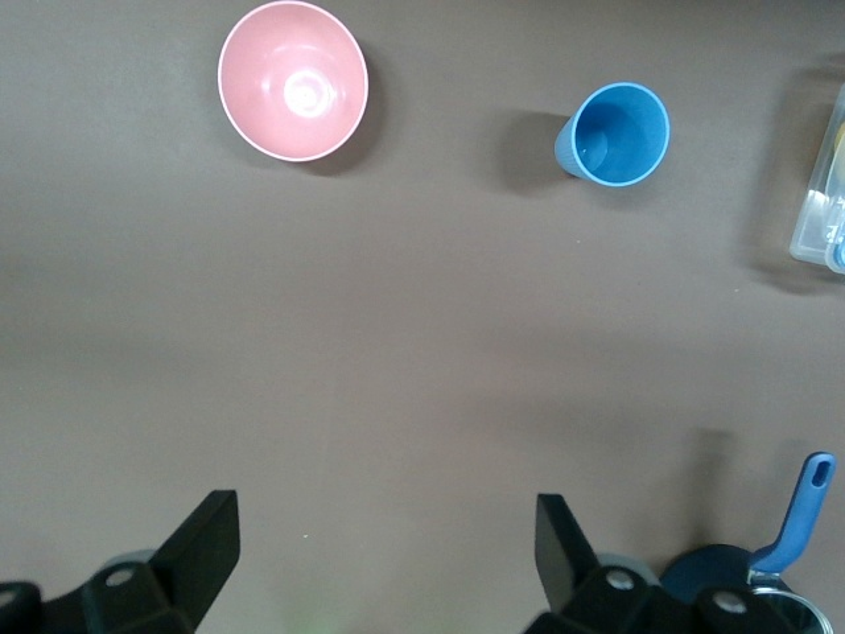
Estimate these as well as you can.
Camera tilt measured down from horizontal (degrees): 77 deg
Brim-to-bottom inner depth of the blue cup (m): 0.101 m
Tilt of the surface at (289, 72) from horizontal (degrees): 18 deg
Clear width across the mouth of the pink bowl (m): 0.125 m
